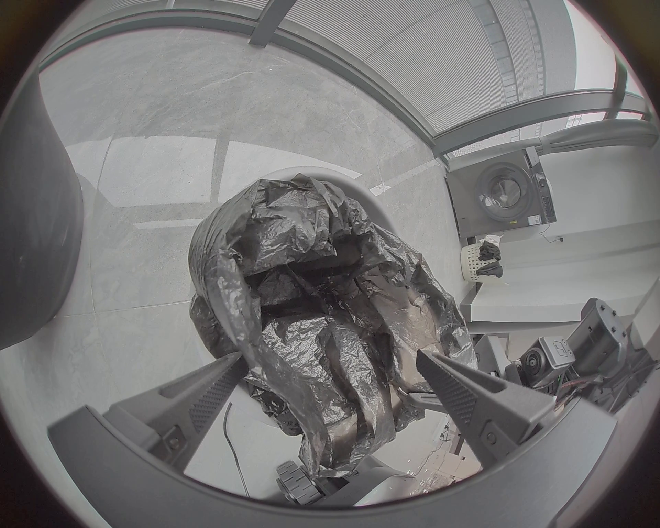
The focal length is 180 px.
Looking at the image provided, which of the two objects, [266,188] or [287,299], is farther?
[287,299]

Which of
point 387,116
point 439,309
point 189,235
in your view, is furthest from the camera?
point 387,116

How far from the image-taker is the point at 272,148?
375 millimetres

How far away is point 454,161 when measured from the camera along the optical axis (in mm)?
1310

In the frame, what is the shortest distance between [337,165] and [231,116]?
327mm

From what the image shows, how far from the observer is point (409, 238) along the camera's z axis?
0.733 meters

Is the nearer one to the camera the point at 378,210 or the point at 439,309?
the point at 439,309

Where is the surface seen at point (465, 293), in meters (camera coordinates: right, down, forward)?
(1.184, 0.255, 1.316)

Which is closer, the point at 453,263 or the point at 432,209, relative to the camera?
the point at 432,209

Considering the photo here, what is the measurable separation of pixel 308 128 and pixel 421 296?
543 millimetres

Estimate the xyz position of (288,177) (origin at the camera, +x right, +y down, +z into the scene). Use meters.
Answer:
(-0.029, -0.062, 0.118)

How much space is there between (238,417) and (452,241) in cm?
150.5

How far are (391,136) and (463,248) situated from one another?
1095 mm

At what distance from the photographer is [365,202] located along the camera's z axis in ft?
0.600

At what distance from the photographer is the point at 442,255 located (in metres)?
0.982

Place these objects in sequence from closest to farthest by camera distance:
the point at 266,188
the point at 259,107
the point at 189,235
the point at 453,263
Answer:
the point at 266,188 → the point at 189,235 → the point at 259,107 → the point at 453,263

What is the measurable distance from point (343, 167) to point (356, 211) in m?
0.484

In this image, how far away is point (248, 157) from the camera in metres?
0.337

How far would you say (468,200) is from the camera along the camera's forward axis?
118.7 centimetres

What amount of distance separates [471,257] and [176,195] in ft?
5.480

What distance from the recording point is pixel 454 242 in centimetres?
120.6

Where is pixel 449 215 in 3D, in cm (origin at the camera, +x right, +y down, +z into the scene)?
(93.1, -38.5, 120.8)

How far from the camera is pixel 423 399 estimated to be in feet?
0.367
